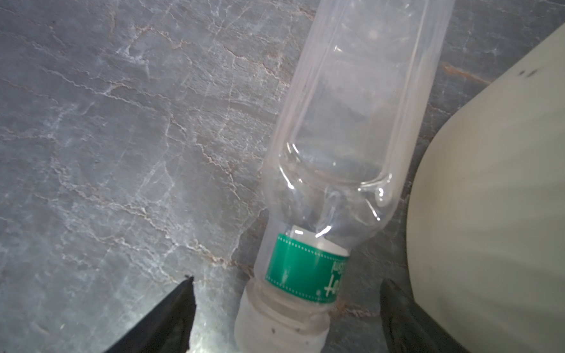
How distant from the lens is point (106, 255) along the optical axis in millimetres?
131

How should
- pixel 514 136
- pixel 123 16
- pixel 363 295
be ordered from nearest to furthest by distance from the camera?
pixel 514 136 → pixel 363 295 → pixel 123 16

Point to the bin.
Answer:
(508, 184)

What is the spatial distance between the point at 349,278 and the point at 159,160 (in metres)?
0.136

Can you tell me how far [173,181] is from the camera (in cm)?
13.9

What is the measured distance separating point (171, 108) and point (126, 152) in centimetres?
4.0

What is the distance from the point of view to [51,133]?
149 mm

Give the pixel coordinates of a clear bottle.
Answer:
(342,135)

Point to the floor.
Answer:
(110, 118)

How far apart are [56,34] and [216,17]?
4.84 inches

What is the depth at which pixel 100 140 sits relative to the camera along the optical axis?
14.7 centimetres

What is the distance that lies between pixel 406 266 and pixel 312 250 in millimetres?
74

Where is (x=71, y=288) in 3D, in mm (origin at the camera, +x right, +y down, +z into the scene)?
(-122, 60, 128)

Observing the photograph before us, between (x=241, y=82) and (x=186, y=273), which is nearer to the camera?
(x=186, y=273)

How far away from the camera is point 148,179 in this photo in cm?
14.0

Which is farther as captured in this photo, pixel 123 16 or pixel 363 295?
pixel 123 16

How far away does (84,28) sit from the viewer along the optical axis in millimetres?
166

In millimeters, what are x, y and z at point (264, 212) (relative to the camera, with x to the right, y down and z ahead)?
(-11, 20, 133)

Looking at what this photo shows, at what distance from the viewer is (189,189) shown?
0.137m

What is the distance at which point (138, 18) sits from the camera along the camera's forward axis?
16.6 cm
